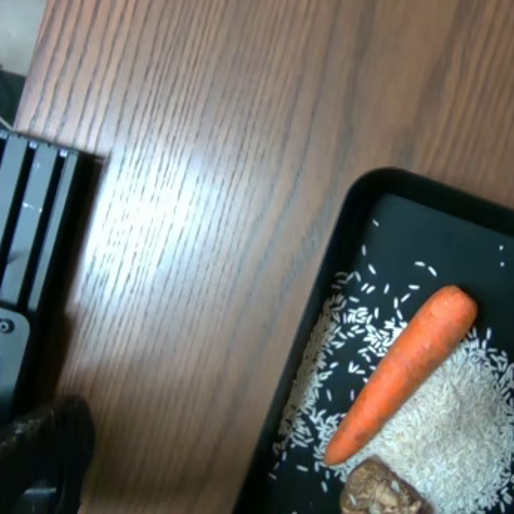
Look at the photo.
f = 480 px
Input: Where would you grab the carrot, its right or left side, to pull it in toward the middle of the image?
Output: Left
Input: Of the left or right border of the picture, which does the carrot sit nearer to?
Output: Right
